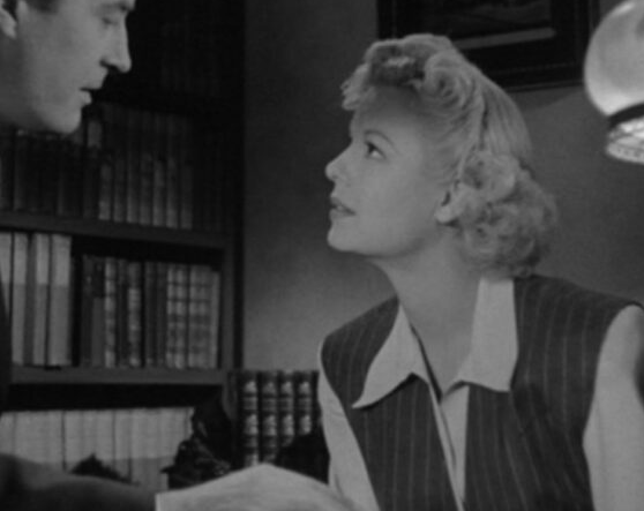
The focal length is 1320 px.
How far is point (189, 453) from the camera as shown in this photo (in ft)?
9.39

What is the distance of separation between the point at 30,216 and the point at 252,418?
66cm

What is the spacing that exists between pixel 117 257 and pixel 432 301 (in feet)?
4.90

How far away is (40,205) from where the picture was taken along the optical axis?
287 centimetres

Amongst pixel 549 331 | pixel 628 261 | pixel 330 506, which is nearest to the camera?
pixel 330 506

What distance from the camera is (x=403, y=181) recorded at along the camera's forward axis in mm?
1806

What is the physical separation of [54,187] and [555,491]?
1.59 m

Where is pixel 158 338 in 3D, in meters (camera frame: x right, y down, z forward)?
(-0.38, 0.19, 3.06)

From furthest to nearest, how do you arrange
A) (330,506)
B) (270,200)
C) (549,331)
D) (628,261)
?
(270,200), (628,261), (549,331), (330,506)

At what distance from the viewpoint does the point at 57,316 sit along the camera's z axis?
2.86 metres

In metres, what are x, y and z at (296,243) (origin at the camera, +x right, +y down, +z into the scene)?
(-0.07, -0.03, 3.36)

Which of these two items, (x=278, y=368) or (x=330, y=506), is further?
(x=278, y=368)

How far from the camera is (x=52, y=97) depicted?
1.57 m

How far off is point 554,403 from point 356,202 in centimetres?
38

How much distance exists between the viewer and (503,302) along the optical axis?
5.76 ft

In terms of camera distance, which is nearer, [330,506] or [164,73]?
[330,506]

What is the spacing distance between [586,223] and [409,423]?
4.30ft

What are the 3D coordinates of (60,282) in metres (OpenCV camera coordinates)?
(-0.57, 0.06, 2.87)

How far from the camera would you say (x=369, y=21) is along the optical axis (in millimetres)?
3291

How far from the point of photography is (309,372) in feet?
9.91

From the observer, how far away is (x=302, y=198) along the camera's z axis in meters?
3.37

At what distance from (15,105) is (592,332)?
2.48 ft

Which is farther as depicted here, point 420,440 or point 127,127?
point 127,127
